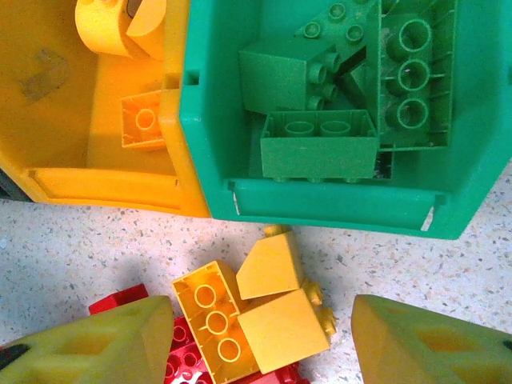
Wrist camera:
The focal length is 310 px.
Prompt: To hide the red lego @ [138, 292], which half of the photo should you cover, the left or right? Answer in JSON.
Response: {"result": "left"}

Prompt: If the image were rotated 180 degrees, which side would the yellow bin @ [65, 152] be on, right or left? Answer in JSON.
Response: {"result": "right"}

